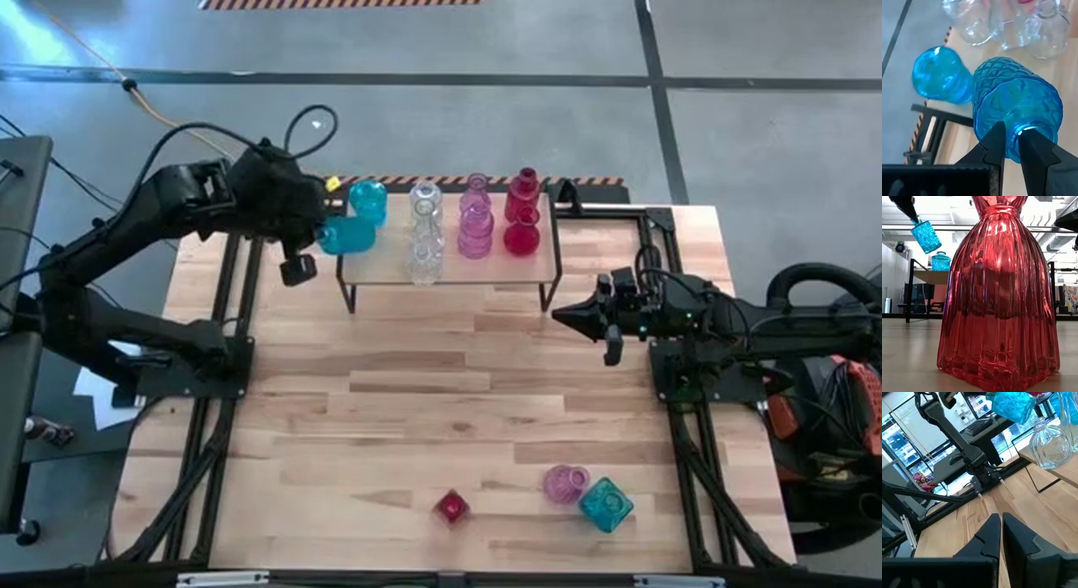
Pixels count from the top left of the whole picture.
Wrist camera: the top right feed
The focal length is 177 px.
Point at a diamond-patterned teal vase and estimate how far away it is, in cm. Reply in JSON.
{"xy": [1015, 103], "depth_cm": 10.6}
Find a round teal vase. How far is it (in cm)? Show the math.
Pixel: (939, 73)
Opposite edges: (938, 99), (949, 47)
Size in pixels = sqrt((949 - 938)**2 + (99 - 47)**2) = 53 px
Real size ~ 6.7 cm
Depth = focal length * real size / size in pixels = 177 * 6.7 / 53 = 22.4 cm
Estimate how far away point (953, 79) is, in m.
0.212
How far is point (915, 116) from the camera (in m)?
1.441
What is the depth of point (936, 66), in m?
0.207
